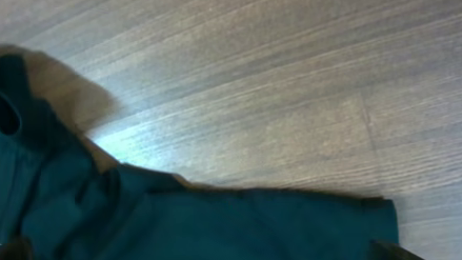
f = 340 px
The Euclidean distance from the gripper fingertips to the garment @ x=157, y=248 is 30.7 cm.
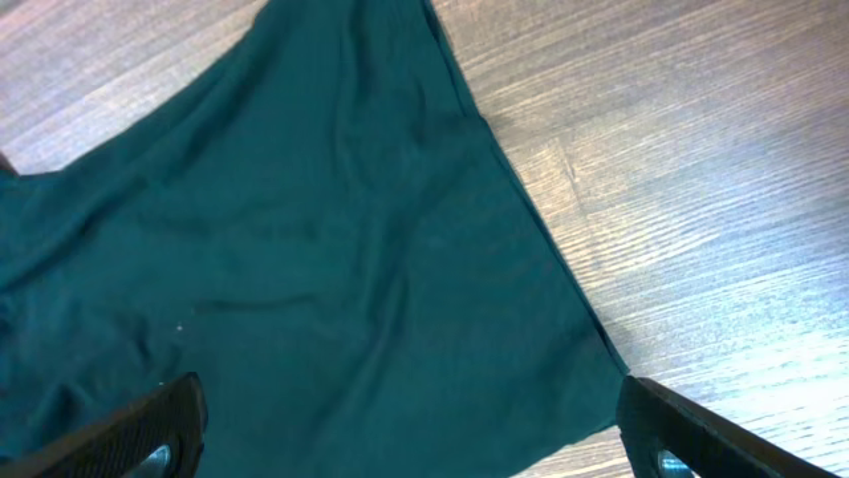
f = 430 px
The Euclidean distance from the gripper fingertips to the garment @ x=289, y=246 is 25.2 cm.
